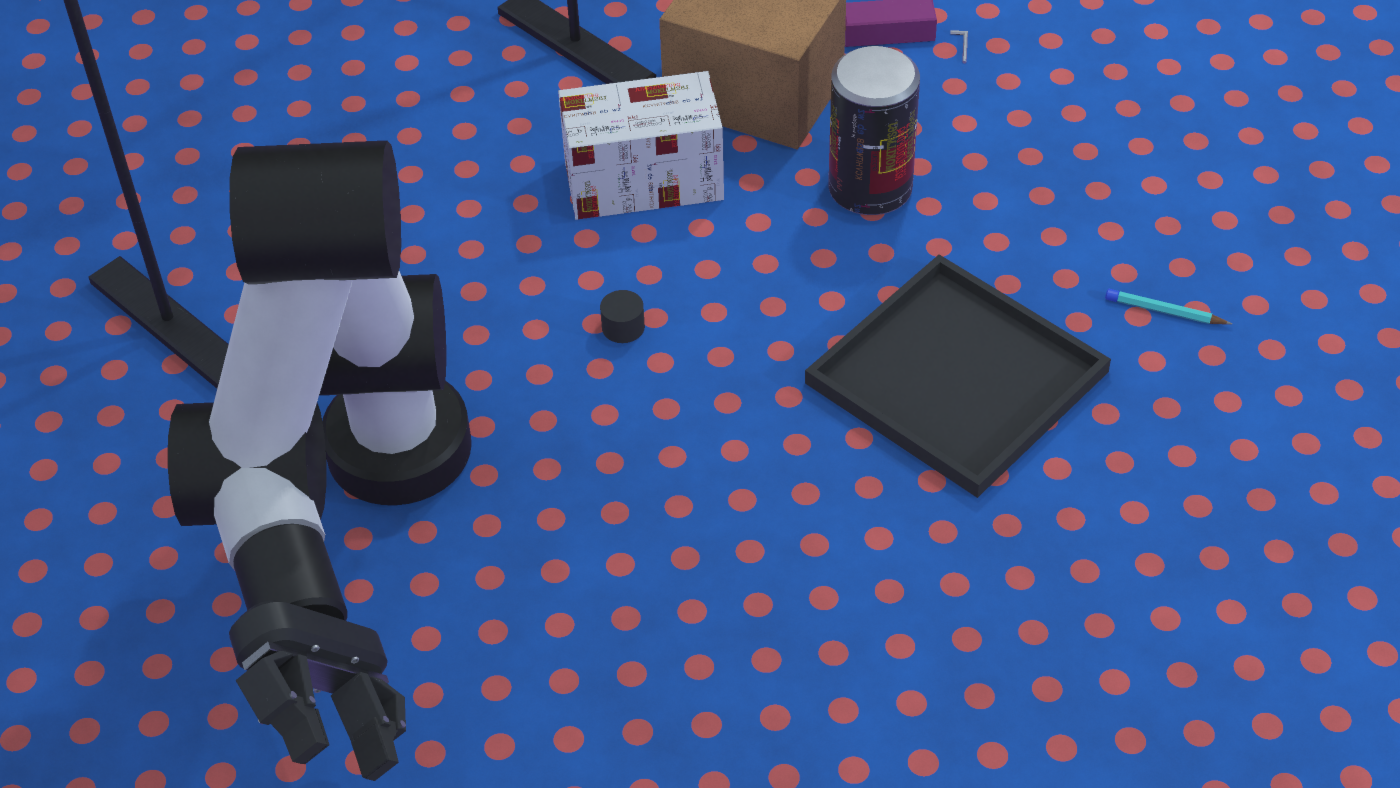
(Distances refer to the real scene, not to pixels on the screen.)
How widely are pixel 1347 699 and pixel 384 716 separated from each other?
618 mm

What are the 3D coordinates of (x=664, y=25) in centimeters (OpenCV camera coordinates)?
(-2.8, -28.9, 175.7)

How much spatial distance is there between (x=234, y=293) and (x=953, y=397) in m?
0.55

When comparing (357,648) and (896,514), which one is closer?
(357,648)

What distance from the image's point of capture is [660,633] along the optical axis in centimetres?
149.5

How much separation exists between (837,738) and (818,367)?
303 millimetres

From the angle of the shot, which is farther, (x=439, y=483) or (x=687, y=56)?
(x=687, y=56)

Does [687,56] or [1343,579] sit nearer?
[1343,579]

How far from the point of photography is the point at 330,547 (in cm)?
154.7

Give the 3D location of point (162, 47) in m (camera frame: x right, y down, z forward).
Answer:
(-0.454, -0.293, 1.891)

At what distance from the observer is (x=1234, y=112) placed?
1807 millimetres

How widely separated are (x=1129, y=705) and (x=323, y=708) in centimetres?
52.5

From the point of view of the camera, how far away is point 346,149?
4.142 feet

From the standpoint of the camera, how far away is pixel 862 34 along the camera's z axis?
1.86m

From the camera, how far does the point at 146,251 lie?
5.298 ft

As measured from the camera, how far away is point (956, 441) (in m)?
1.59

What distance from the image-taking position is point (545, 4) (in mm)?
1897
